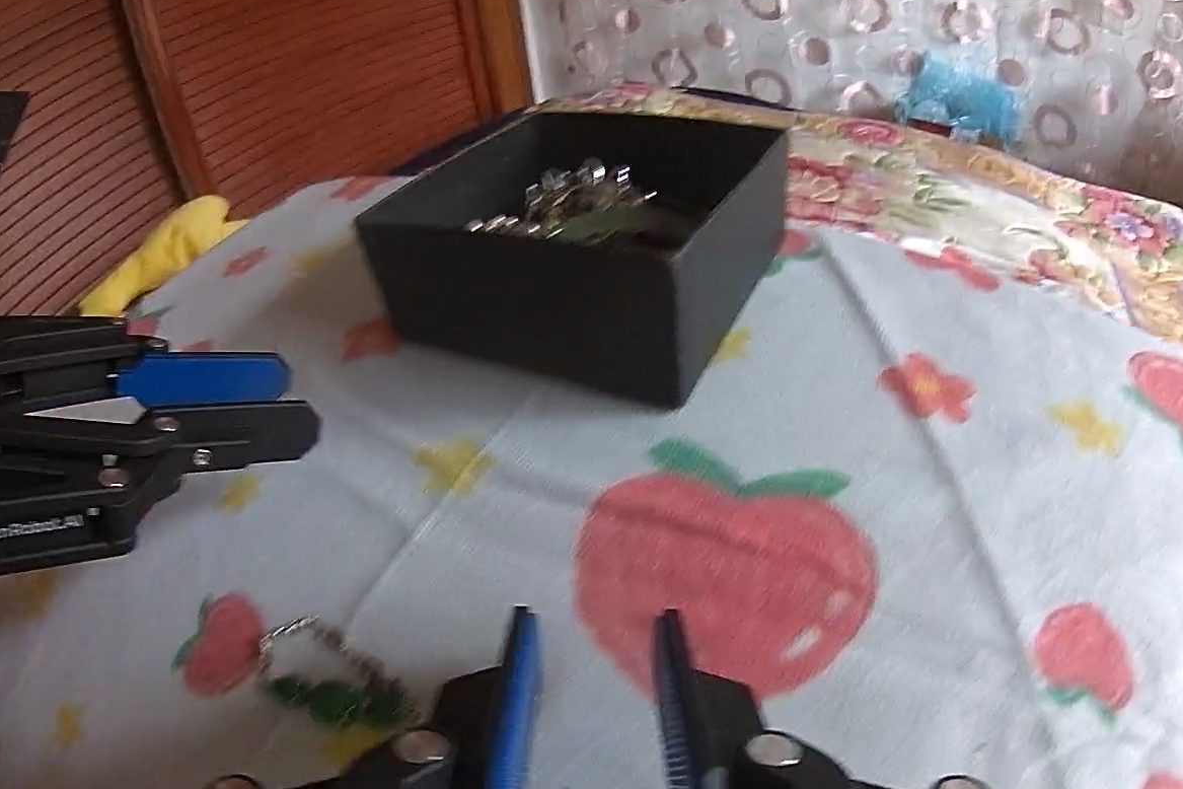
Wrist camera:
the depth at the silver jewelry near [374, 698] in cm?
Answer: approx. 14.2 cm
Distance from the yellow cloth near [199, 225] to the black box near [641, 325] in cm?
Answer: approx. 60.6 cm
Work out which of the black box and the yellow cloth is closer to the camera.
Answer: the black box
